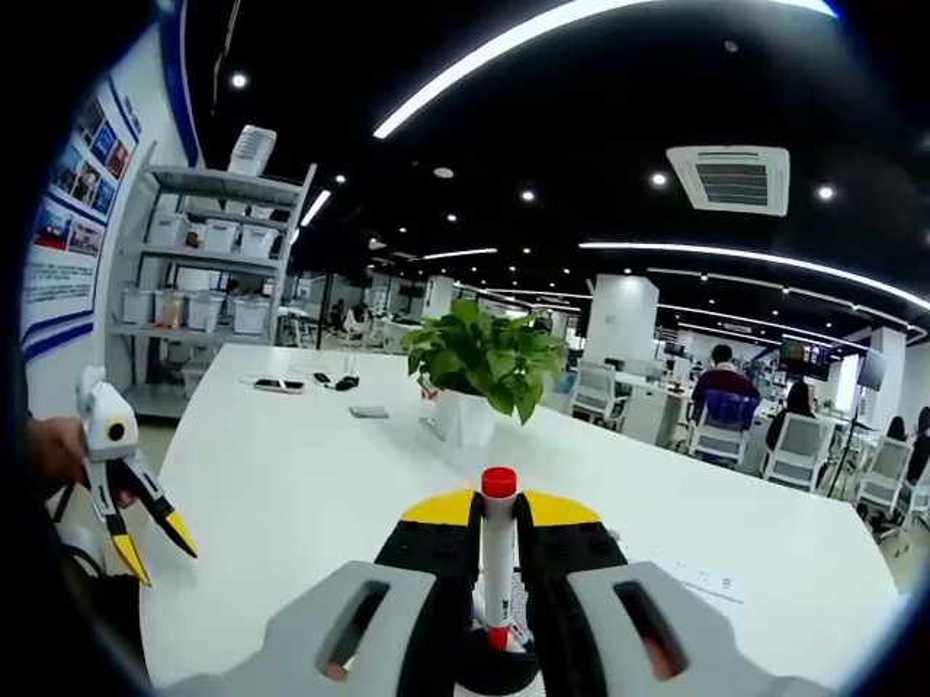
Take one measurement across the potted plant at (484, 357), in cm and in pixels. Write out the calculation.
Real size ≈ 26.0 cm
Edges: (455, 301), (512, 412)
Size in the image = √((512 - 455)² + (412 - 301)²) = 125 px
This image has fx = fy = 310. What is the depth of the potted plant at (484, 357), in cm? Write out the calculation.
Depth = focal length · real size / size in the image = 310 · 26.0 / 125 = 64.5 cm
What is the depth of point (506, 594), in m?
0.118
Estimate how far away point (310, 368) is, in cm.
107.7
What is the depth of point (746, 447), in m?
1.747
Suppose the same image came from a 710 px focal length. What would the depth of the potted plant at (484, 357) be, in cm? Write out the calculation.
Depth = focal length · real size / size in the image = 710 · 26.0 / 125 = 147.7 cm
